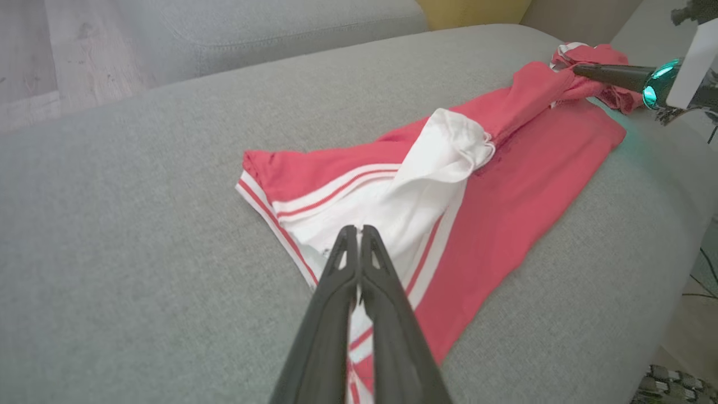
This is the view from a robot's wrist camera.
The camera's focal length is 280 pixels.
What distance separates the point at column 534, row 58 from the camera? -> Around 0.426 metres.
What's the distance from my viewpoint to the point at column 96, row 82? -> Around 0.798 metres.
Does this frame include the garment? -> Yes.
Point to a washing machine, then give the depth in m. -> Not in view.
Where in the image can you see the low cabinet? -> Can't see any low cabinet.
